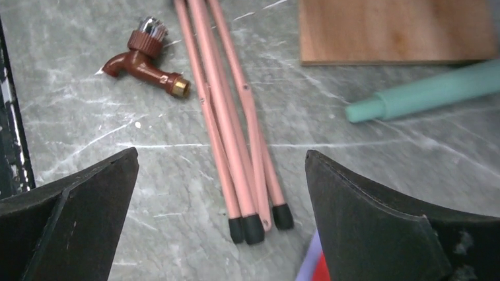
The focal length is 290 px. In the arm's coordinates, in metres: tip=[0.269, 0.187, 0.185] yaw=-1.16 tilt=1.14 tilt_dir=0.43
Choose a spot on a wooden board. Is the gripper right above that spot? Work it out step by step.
Wooden board: at (388, 12)
Where the gripper would land: (232, 176)
Offset right in the image ≈ 0.187 m
Offset up in the image ≈ 0.196 m
Image right, in the arm's axes = (cos(yaw), sin(yaw)) = (cos(-1.16), sin(-1.16)) = (0.399, -0.917)
Image up, in the arm's axes = (-sin(yaw), cos(yaw)) = (0.917, 0.399)
Move = offset right × image right + offset up × image up = 0.187 × (0.399, -0.917) + 0.196 × (0.917, 0.399) = (0.254, -0.093) m
New position = tip + move = (0.269, 0.187) + (0.254, -0.093) = (0.523, 0.094) m
Length of the move = √(0.254² + (-0.093)²) = 0.270 m
Lined up (within 0.02 m)? 0.270 ≥ 0.02, so no
